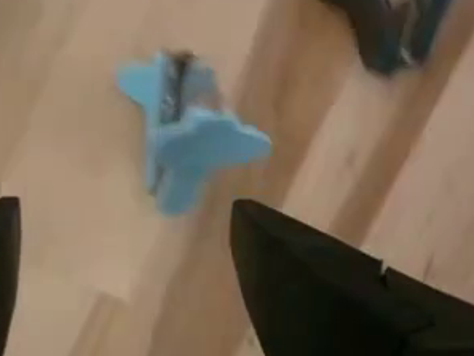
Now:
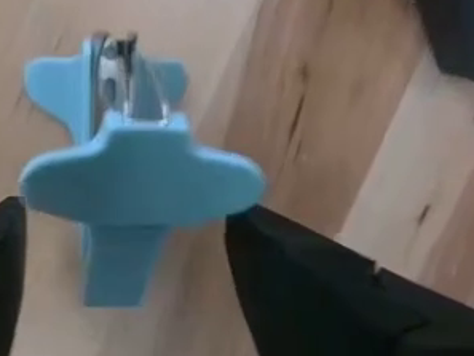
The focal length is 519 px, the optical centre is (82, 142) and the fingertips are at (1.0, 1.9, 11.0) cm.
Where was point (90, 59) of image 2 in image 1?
[160, 67]
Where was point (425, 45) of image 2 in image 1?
[357, 54]
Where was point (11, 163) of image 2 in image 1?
[107, 130]
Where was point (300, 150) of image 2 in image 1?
[280, 119]
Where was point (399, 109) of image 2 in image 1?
[341, 93]
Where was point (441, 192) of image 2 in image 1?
[361, 144]
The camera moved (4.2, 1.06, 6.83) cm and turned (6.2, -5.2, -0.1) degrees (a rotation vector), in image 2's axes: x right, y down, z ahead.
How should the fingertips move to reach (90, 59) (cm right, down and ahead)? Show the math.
Match in image 1: (160, 67)
Lens distortion: small
Corrected for the turn = (160, 67) rotated by (-6.2, 5.2, 0.1) degrees = (208, 123)
Shift in x = 208 - 90 = 118 px
Pixels from centre = 208 - 82 = 126 px
Depth = (focal length * move right - pixels from centre * move ahead) / shift = (519 * 4.2 - 126 * 6.83) / 118 = (2179.8 - 860.58) / 118 = 1319.22 / 118 = 11.2 cm
Right of the camera = (x - centre x) * depth / focal length = (90 - 82) * 11.2 / 519 = 0.2 cm
Down from the camera = (y - centre y) * depth / focal length = (59 - 142) * 11.2 / 519 = -1.8 cm
Offset = (right, down, depth) - fingertips = (0.2, -1.8, 11.2) - (1.0, 1.9, 11.0) = (-0.8, -3.7, 0.2) cm
Between the fingers? no
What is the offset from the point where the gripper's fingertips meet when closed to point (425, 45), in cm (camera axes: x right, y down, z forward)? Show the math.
Match in image 1: (357, 54)
Lens distortion: small
Corrected for the turn = (357, 54) rotated by (-6.2, 5.2, 0.1) degrees = (417, 108)
Shift in y = 108 - 45 = 63 px
Pixels from centre = 108 - 142 = -34 px
Depth = (focal length * move down - pixels from centre * move ahead) / shift = (519 * 1.06 - (-34) * 6.83) / 63 = (550.14 - (-232.22)) / 63 = 782.36 / 63 = 12.4 cm
Right of the camera = (x - centre x) * depth / focal length = (425 - 82) * 12.4 / 519 = 8.2 cm
Down from the camera = (y - centre y) * depth / focal length = (45 - 142) * 12.4 / 519 = -2.3 cm
Offset = (right, down, depth) - fingertips = (8.2, -2.3, 12.4) - (1.0, 1.9, 11.0) = (7.2, -4.2, 1.4) cm
Between the fingers? no
